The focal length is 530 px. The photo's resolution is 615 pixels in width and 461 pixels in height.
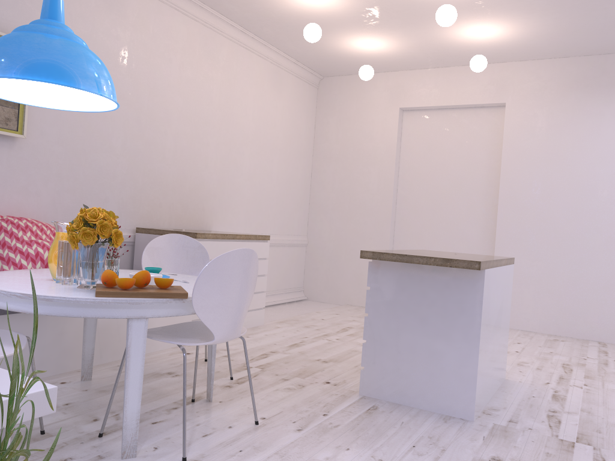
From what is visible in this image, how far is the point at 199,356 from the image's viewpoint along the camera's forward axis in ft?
12.1

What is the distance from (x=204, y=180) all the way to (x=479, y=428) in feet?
11.4

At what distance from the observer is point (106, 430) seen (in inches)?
91.6

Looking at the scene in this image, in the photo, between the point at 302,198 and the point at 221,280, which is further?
the point at 302,198

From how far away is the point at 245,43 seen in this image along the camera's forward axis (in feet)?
18.4

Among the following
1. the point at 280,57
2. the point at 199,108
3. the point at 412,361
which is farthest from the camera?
the point at 280,57

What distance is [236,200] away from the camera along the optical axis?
566cm

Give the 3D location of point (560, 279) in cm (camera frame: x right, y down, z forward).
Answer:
(265, 51, 558)

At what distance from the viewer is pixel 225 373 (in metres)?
3.32

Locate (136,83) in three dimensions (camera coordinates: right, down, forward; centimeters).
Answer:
(-141, -121, 437)

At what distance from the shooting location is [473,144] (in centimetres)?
618

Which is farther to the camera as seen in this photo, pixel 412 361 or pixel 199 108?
pixel 199 108

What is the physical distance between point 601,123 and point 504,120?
99 centimetres

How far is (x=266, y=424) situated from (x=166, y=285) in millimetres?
871

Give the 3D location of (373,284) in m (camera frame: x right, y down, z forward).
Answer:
(0.38, 0.31, 3.07)

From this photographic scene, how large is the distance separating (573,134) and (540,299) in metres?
1.77

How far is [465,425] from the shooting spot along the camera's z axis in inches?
107

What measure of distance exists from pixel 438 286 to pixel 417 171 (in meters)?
3.81

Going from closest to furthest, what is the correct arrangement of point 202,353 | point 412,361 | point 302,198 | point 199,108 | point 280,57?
point 412,361 < point 202,353 < point 199,108 < point 280,57 < point 302,198

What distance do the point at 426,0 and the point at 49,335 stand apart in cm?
384

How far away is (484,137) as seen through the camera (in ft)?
20.1

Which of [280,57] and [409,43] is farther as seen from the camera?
[280,57]

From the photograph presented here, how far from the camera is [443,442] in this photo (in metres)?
2.47
